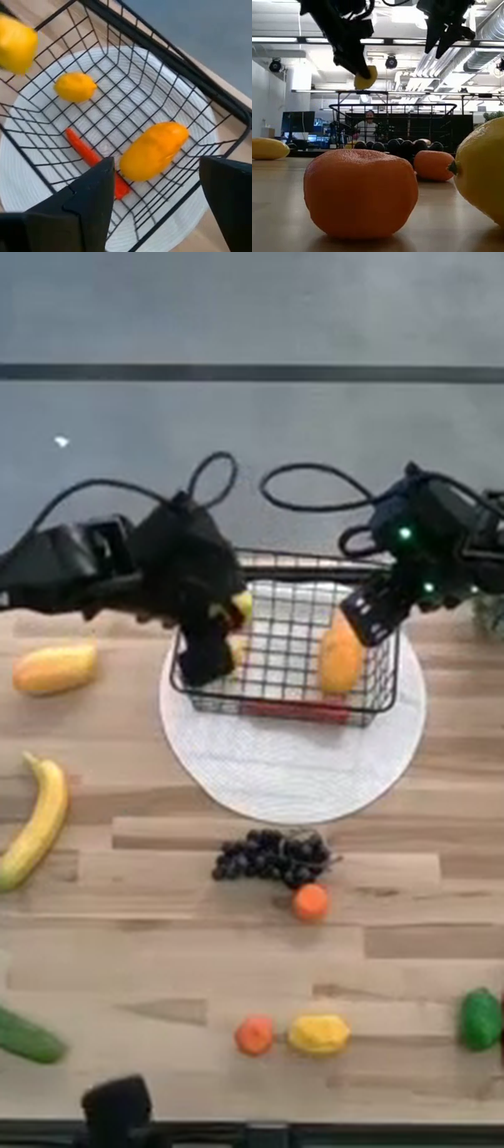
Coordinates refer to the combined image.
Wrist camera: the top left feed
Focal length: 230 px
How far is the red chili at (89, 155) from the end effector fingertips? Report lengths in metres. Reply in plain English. The gap from the gripper tips to the red chili at (89, 155) is around 0.266 metres.
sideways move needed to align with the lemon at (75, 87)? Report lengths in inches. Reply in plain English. Lining my fingers up with the lemon at (75, 87) takes a sideways move of 4.3 inches left.
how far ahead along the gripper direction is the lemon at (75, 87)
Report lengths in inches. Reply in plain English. The axial distance from the jaws to the lemon at (75, 87) is 10.4 inches.
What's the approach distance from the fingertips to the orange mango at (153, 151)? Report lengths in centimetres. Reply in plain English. Moving straight along its axis, the tool tip reaches the level of the orange mango at (153, 151) after 19.3 centimetres.
